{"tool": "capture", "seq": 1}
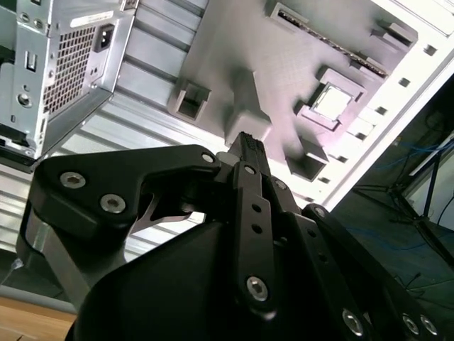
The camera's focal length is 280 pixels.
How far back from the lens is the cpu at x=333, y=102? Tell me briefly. The camera is separated from the cpu at x=333, y=102 by 328mm.
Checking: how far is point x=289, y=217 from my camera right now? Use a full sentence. The distance from the camera to point x=289, y=217 comes out to 102mm.
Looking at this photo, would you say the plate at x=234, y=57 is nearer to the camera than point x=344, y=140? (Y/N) Y
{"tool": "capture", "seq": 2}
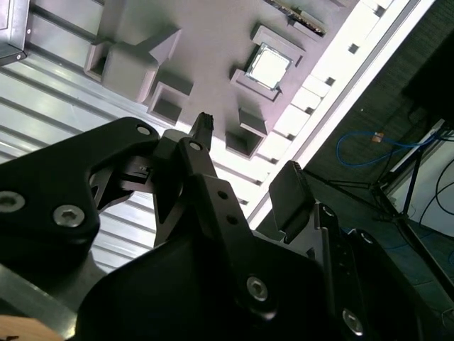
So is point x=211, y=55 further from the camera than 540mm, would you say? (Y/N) N
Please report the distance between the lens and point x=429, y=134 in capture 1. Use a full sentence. From the look of it, point x=429, y=134 in capture 1 is 1304mm from the camera.
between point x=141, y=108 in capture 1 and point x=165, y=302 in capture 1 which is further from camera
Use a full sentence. Of point x=141, y=108 in capture 1 and point x=165, y=302 in capture 1, the one sitting further away is point x=141, y=108 in capture 1.
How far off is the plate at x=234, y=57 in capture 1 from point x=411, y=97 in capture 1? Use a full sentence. Point x=411, y=97 in capture 1 and the plate at x=234, y=57 in capture 1 are 225mm apart.
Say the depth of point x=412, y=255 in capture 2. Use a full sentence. From the look of it, point x=412, y=255 in capture 2 is 1727mm from the camera.
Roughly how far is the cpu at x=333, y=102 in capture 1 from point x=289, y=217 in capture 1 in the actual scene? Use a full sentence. Point x=289, y=217 in capture 1 lies at a distance from the cpu at x=333, y=102 in capture 1 of about 266mm.
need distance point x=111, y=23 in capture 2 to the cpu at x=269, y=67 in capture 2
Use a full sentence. The segment joining point x=111, y=23 in capture 2 and the cpu at x=269, y=67 in capture 2 has a length of 169mm.
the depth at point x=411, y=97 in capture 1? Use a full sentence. Point x=411, y=97 in capture 1 has a depth from the camera of 344mm.
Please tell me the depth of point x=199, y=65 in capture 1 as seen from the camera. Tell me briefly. Measured from the camera, point x=199, y=65 in capture 1 is 322mm away.
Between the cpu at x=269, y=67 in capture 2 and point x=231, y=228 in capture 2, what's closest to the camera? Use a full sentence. Of the cpu at x=269, y=67 in capture 2 and point x=231, y=228 in capture 2, the lower depth value goes to point x=231, y=228 in capture 2.
